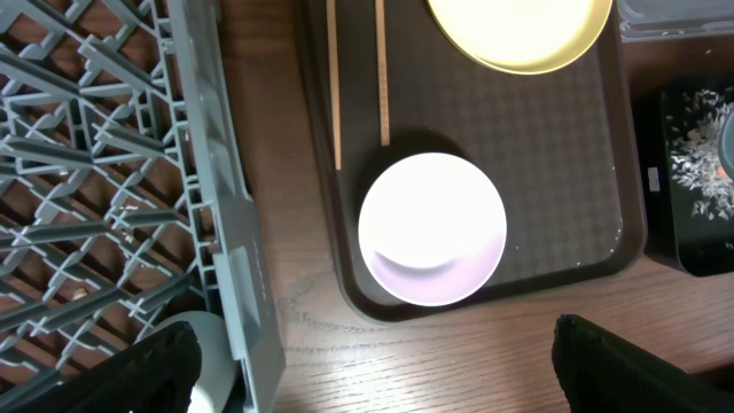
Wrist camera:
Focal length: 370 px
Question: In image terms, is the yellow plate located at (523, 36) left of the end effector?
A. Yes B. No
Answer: B. No

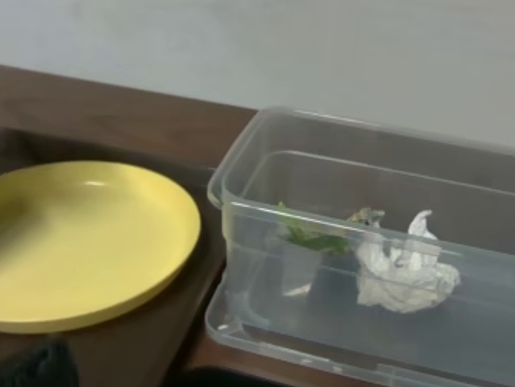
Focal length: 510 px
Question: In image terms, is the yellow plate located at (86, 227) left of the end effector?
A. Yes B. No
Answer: A. Yes

